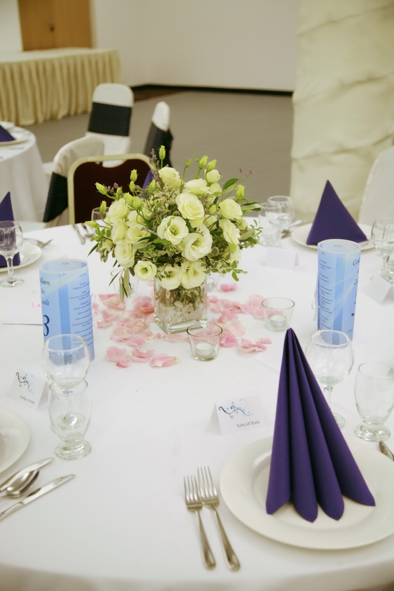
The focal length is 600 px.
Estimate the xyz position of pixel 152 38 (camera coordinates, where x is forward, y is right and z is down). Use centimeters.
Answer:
(1343, -99, -574)

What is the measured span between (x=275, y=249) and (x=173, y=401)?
877 mm

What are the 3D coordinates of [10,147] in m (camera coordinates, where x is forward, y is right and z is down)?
(3.98, -1.23, -0.98)

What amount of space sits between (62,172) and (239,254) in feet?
6.95

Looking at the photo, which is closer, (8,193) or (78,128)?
(8,193)

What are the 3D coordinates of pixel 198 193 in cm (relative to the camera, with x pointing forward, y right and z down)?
(141, 0, -24)

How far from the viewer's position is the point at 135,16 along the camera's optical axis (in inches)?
504

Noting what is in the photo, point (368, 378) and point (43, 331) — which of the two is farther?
point (43, 331)

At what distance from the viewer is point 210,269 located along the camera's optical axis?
1.46 metres

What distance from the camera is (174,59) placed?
13.4 metres

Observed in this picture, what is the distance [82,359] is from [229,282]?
78cm

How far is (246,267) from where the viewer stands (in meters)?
2.00

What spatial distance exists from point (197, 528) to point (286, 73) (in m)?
12.3

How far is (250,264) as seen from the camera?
2.03 m

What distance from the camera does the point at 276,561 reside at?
88 centimetres

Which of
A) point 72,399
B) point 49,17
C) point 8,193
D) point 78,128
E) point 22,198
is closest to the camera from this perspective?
point 72,399

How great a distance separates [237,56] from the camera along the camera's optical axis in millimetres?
12648

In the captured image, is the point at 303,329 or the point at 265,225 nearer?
the point at 303,329

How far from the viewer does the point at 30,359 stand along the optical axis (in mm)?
1454

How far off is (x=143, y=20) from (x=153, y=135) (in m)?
10.5

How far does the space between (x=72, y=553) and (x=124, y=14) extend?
1316 cm

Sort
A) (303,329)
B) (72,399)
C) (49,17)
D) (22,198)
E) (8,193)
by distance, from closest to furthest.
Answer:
1. (72,399)
2. (303,329)
3. (8,193)
4. (22,198)
5. (49,17)

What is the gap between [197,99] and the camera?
12.1m
